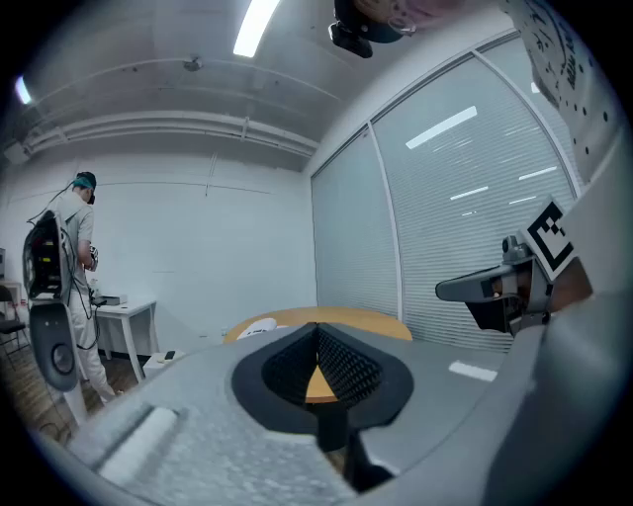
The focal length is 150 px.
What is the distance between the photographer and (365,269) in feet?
3.926

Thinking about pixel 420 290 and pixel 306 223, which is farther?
pixel 306 223

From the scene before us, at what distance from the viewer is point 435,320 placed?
0.681m

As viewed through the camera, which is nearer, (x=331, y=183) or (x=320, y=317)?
(x=320, y=317)

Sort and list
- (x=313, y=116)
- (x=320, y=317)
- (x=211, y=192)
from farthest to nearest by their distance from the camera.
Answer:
(x=313, y=116) > (x=211, y=192) > (x=320, y=317)

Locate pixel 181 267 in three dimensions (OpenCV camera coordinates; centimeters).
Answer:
(-148.4, 17.5, 133.8)

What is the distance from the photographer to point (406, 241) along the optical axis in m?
0.895

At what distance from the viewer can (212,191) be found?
160.8 centimetres

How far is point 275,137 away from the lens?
1667 millimetres

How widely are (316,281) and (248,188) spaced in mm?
1548

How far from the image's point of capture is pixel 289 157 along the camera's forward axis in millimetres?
2263

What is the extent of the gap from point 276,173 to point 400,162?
1.788 meters

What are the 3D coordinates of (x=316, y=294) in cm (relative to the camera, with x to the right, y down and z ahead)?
(2.7, 53.3, 183.4)

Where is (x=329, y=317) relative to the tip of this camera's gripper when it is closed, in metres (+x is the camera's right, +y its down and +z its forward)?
(0.095, 0.402, 0.865)

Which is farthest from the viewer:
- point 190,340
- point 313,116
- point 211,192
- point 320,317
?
point 313,116

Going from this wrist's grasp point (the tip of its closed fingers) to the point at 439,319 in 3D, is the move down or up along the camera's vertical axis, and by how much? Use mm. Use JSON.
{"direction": "down", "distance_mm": 335}

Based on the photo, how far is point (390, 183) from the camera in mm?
987

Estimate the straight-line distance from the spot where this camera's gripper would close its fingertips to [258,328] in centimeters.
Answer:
70.7

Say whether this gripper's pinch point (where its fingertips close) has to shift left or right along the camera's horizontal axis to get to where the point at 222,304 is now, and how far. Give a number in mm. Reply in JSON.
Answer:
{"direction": "left", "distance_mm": 1072}

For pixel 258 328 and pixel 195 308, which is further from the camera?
pixel 195 308

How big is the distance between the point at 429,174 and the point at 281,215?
175.5 centimetres

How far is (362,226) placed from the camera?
123.8 cm

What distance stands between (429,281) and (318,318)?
0.737 meters

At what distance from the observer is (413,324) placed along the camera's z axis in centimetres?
79.5

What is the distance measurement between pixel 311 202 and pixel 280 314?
59.45 inches

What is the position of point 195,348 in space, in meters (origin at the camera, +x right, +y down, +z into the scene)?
(-1.360, 1.105, 1.254)

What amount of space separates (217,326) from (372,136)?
2507mm
